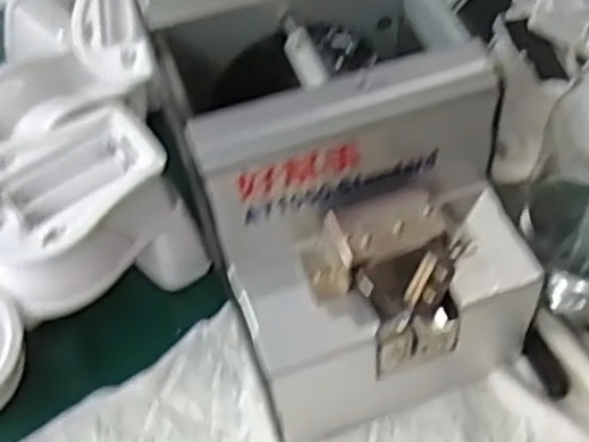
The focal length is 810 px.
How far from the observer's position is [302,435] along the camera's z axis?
1.235 feet

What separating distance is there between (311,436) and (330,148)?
14.5 centimetres

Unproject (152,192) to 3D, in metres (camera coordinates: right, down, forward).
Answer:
(-0.065, -0.013, 0.377)

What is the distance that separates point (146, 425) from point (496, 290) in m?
0.18

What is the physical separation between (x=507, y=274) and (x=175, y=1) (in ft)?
0.60

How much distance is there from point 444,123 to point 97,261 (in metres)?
0.17

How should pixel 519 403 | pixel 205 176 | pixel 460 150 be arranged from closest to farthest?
pixel 205 176, pixel 460 150, pixel 519 403

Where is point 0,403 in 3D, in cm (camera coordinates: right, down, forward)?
(-14.1, 8.8, 40.0)

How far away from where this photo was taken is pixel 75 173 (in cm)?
37.4

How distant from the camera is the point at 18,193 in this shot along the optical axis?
1.203 feet

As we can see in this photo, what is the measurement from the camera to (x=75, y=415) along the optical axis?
399 millimetres

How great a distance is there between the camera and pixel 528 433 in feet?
1.20

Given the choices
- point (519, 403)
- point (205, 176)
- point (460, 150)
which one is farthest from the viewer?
point (519, 403)

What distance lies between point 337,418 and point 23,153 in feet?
0.62

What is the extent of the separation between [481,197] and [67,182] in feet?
0.61

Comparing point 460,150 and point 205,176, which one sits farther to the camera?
point 460,150

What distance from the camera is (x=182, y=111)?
321 millimetres

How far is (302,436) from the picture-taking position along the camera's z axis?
1.235ft

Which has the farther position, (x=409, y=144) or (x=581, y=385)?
(x=581, y=385)

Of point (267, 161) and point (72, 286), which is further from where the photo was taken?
point (72, 286)

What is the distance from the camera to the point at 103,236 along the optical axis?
37.6cm

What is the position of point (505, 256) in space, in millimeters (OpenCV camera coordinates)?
(90, 15, 338)

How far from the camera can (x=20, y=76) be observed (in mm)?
464
